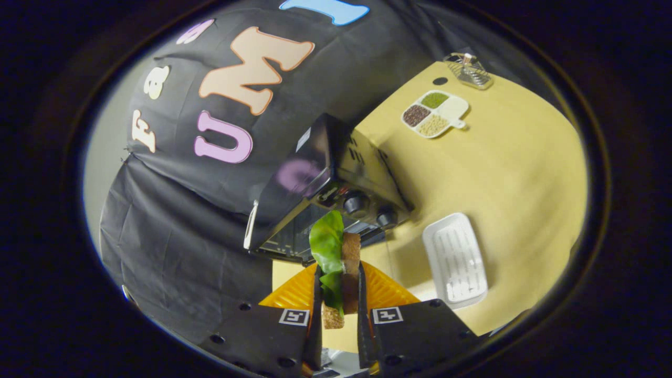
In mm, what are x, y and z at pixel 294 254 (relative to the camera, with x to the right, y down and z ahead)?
(-120, 179, 423)

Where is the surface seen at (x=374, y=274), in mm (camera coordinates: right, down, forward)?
(26, 67, 114)

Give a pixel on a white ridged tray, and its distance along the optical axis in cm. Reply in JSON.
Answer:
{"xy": [455, 260], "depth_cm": 20.8}

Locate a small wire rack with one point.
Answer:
(469, 71)

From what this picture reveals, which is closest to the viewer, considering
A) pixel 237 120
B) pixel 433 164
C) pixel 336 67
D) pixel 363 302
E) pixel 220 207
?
pixel 363 302

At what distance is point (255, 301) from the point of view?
2.465 feet

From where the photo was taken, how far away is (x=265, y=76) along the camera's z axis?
40.6 centimetres

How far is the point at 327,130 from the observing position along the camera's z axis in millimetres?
271

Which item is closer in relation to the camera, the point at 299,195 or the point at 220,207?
the point at 299,195

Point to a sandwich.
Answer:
(338, 262)

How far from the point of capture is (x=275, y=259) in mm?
390

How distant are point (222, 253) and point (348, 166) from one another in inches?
38.22

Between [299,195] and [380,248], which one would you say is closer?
[299,195]

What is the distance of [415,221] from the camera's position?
0.982 ft

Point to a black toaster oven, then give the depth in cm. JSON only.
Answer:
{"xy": [336, 194], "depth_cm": 21.2}

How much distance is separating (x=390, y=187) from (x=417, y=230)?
108 mm

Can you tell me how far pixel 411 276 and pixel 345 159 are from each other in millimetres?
259

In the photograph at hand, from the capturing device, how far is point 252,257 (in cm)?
87.2

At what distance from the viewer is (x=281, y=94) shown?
1.602 ft

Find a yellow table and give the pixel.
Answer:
(514, 173)

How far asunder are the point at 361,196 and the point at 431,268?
18.7cm

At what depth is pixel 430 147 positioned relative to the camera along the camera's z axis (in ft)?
1.057
